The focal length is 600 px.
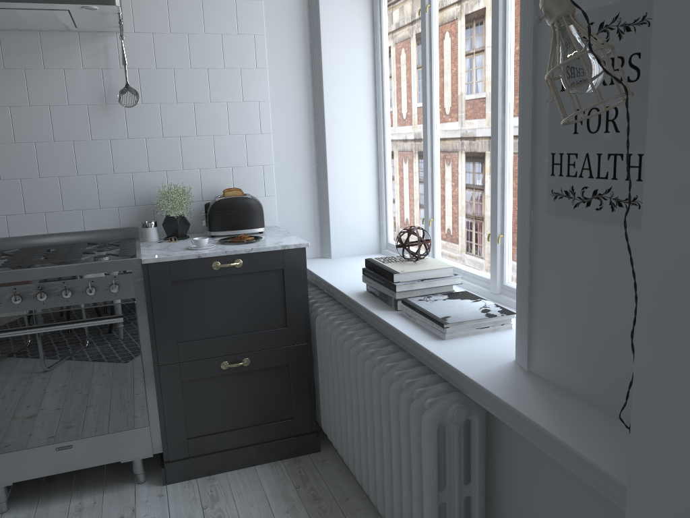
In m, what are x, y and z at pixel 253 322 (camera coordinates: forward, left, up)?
(2.71, 0.42, -0.29)

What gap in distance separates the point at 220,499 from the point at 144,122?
5.96ft

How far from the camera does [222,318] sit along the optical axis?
2.65 metres

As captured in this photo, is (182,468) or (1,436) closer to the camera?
(1,436)

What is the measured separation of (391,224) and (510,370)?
1772 mm

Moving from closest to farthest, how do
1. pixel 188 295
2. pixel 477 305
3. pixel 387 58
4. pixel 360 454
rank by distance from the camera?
pixel 477 305, pixel 360 454, pixel 188 295, pixel 387 58

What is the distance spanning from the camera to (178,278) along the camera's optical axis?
2552mm

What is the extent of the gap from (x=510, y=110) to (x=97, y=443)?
2168 mm

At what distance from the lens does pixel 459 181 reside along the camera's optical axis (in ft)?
8.52

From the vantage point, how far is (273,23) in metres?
3.10

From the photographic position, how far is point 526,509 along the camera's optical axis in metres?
1.74

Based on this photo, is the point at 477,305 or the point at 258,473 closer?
the point at 477,305

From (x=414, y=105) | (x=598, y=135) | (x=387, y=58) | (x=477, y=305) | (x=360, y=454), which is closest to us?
(x=598, y=135)

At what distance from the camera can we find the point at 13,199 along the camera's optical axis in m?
2.84

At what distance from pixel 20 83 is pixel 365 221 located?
1827 mm

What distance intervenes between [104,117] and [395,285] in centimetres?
170

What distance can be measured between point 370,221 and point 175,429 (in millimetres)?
1508

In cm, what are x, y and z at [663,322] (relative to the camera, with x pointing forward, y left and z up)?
(89, -48, -10)

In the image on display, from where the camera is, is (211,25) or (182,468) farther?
(211,25)

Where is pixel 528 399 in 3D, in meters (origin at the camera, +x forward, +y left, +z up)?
(1.48, -0.45, -0.35)

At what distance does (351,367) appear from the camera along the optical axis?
92.5 inches

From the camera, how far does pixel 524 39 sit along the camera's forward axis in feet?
5.00

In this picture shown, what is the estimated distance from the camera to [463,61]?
8.08 feet
